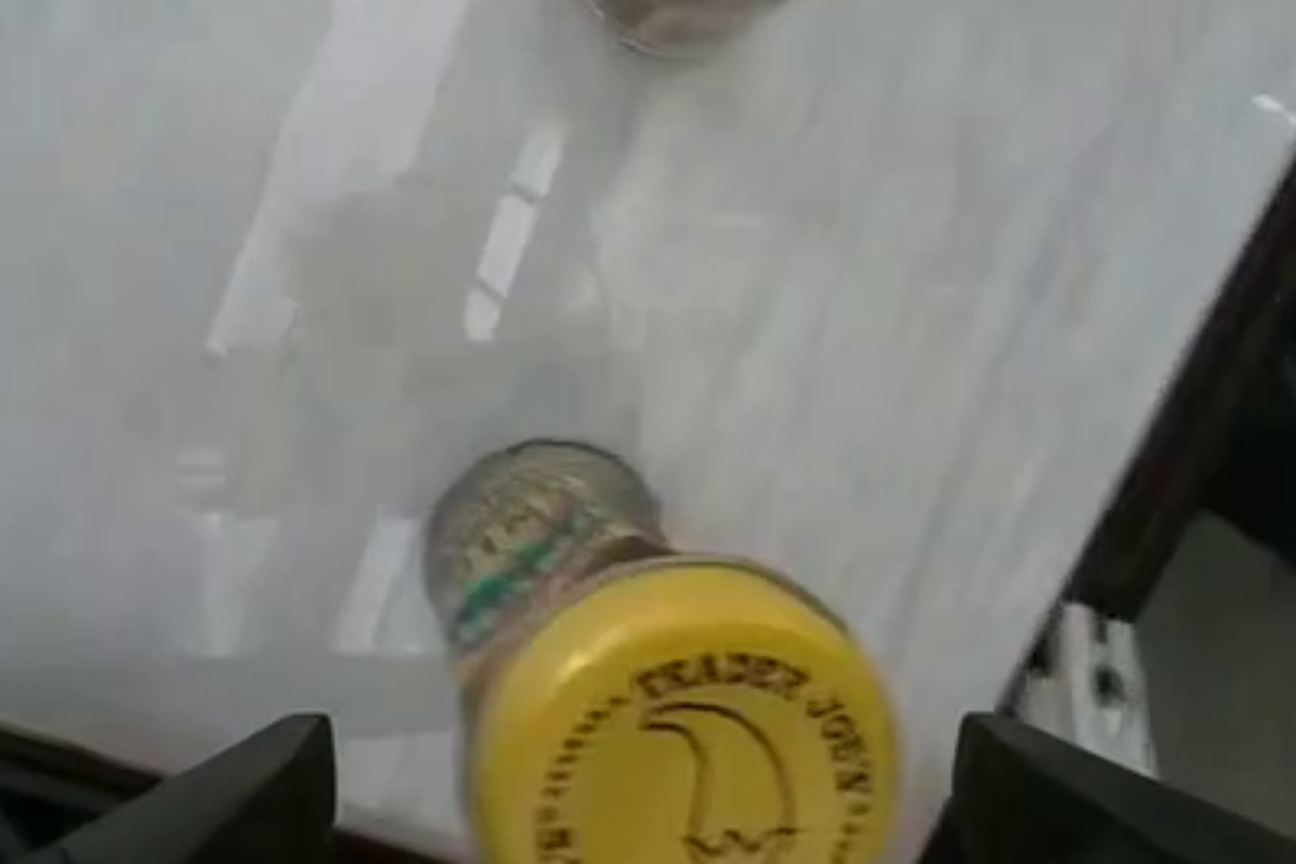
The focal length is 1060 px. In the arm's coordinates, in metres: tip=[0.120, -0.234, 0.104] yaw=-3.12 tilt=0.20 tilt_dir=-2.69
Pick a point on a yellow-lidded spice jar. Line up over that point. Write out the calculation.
Yellow-lidded spice jar: pixel (648, 722)
Where the gripper would land: (641, 743)
Offset right in the picture: about 0.001 m
Offset up in the picture: about 0.003 m
Picture right, in the arm's axes = (cos(yaw), sin(yaw)) = (cos(-3.12), sin(-3.12)) = (-1.000, -0.022)
Picture up, in the arm's axes = (-sin(yaw), cos(yaw)) = (0.022, -1.000)
Move = offset right * picture right + offset up * picture up = 0.001 * (-1.000, -0.022) + 0.003 * (0.022, -1.000) = (-0.001, -0.003) m
New position = tip + move = (0.120, -0.234) + (-0.001, -0.003) = (0.119, -0.237) m
Distance to move = sqrt((-0.001)^2 + (-0.003)^2) = 0.003 m
Lined up before moving (within 0.02 m)? 0.003 < 0.02, so yes
